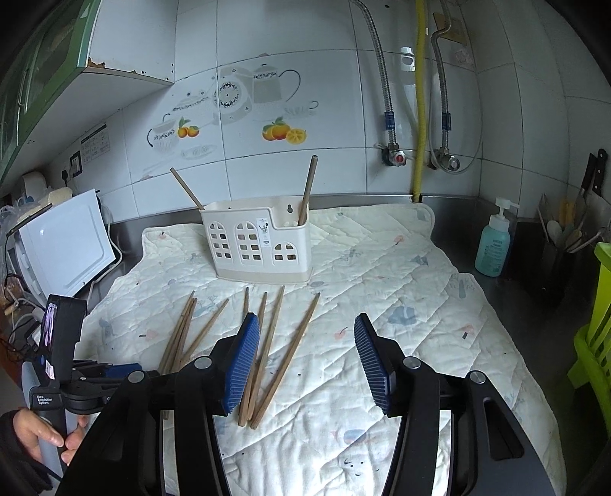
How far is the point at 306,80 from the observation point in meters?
0.411

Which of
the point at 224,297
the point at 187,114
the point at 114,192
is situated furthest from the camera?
the point at 114,192

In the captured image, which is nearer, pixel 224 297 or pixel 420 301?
pixel 420 301

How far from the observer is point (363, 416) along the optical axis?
0.189 m

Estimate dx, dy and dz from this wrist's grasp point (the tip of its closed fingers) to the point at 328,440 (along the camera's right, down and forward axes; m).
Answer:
(0.021, 0.132, 0.041)

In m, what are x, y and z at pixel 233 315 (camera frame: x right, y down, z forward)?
(-0.111, 0.087, 0.347)

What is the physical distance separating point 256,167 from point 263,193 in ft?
0.222

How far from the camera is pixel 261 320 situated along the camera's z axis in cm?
33.1

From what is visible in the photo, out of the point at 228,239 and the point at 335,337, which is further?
the point at 228,239

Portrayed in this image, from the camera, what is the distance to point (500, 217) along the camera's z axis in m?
0.343

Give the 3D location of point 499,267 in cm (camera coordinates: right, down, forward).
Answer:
(40.3, 1.6, 36.3)

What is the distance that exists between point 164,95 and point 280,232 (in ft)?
1.675

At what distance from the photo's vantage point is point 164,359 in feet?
0.863

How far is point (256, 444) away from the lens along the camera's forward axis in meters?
0.169

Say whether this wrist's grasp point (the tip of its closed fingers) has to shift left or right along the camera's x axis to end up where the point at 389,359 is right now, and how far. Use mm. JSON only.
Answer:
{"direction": "right", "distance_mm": 31}

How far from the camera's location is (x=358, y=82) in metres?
0.404

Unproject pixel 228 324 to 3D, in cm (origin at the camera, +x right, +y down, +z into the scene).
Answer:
(-11.4, 9.7, 32.8)

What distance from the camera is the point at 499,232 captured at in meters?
0.343

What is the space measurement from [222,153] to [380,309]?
0.484 m

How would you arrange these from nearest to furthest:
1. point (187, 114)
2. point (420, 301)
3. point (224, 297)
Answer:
point (420, 301) → point (224, 297) → point (187, 114)

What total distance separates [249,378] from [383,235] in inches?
16.81

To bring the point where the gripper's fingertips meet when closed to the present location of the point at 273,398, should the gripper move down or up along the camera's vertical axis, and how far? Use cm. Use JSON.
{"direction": "down", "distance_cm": 11.2}

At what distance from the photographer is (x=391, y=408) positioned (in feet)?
0.211

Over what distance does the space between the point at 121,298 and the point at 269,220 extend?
1.241ft

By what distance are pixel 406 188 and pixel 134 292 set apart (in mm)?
674

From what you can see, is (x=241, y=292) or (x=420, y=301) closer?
(x=420, y=301)

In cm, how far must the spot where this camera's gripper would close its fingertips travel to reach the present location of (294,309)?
22.6
